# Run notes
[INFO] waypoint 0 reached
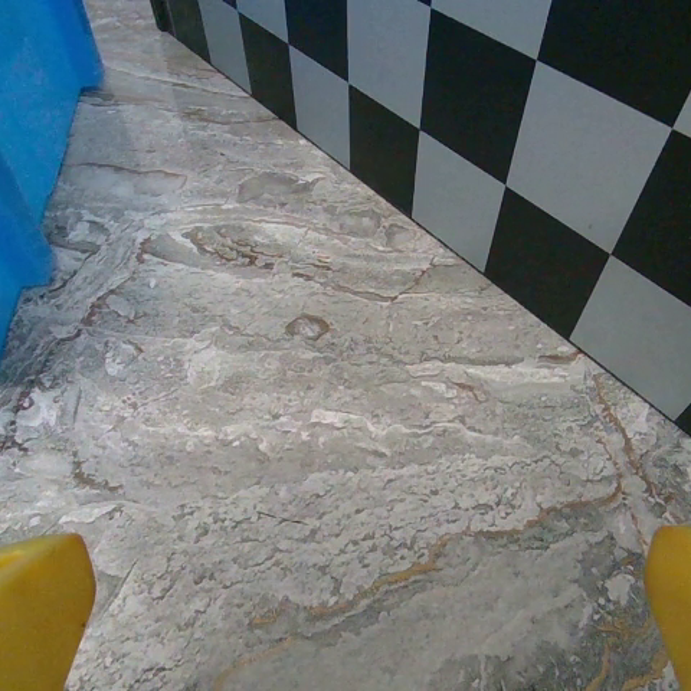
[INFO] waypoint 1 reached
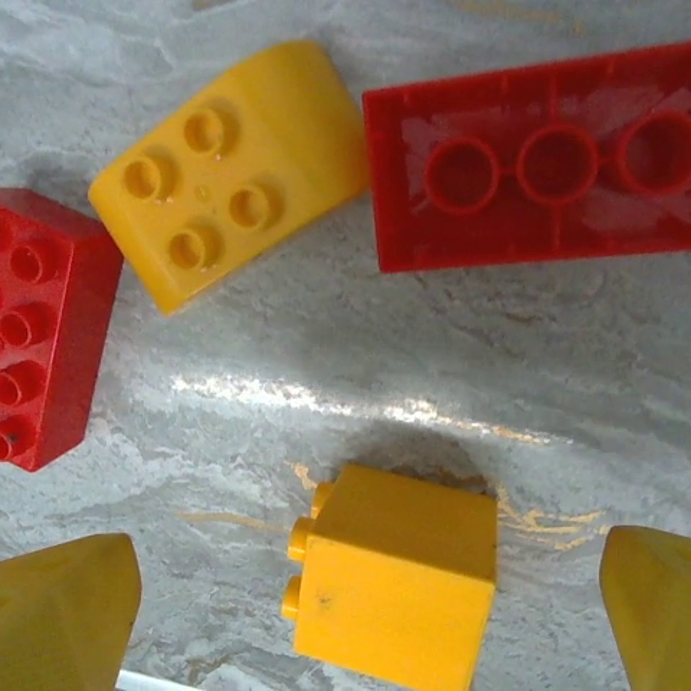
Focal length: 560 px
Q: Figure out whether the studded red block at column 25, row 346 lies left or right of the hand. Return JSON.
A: {"value": "left"}
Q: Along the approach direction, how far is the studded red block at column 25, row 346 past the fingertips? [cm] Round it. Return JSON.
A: {"value_cm": 5}
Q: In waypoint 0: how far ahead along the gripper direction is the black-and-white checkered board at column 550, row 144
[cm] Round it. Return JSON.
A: {"value_cm": 9}
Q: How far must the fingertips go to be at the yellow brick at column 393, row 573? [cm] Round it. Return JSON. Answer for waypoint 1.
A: {"value_cm": 2}
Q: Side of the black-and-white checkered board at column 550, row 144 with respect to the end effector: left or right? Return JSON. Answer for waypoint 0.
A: {"value": "right"}
